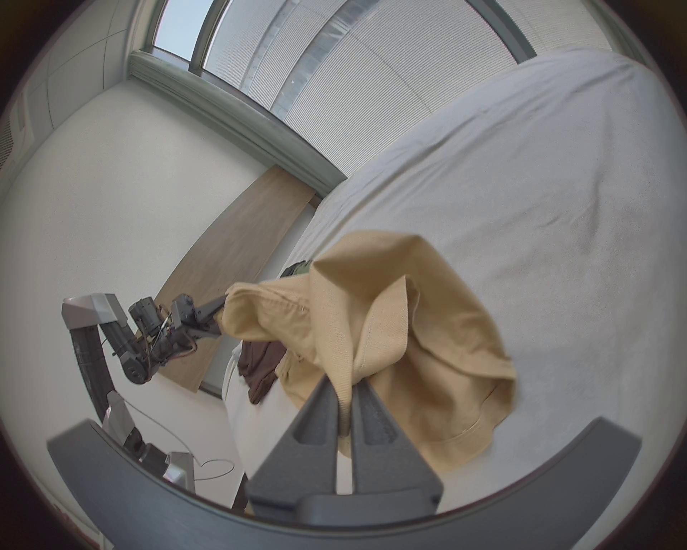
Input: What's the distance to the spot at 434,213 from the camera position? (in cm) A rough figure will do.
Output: Around 27cm
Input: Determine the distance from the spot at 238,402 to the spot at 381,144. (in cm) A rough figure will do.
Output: Around 149cm
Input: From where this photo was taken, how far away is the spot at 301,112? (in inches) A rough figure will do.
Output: Around 39in
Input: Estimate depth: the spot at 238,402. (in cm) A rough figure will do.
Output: Around 47cm
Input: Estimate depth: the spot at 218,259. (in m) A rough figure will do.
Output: Around 0.88m
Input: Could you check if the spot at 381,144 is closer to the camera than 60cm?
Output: No
